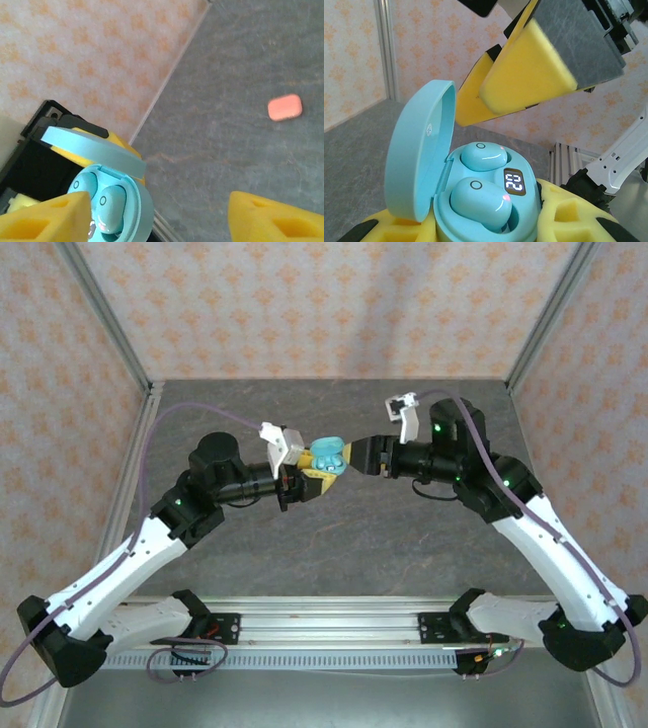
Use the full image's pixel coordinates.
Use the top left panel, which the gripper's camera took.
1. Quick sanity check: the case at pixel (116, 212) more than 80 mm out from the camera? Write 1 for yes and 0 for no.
1
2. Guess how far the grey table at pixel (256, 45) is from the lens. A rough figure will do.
Approx. 593 mm.
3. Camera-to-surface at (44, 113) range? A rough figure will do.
Approx. 185 mm.
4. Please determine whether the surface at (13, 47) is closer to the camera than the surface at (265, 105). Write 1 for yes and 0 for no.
0
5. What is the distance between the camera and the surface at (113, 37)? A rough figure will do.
Approx. 735 mm.
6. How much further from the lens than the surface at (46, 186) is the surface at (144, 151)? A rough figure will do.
Approx. 548 mm.
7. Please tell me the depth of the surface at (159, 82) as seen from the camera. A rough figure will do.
Approx. 878 mm.
